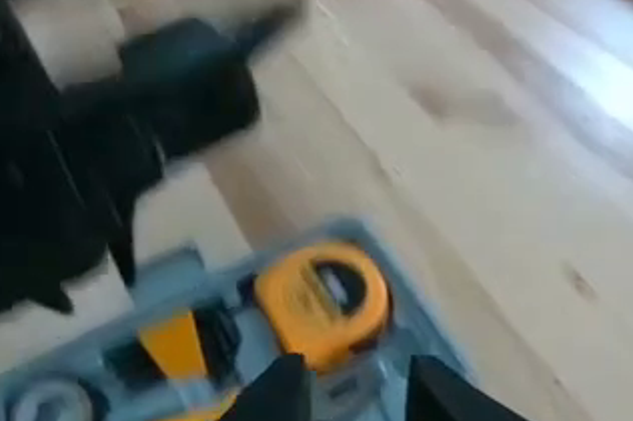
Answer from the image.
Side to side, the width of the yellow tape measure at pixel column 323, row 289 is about 0.06 m.
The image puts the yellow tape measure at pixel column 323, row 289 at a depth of 0.31 m.
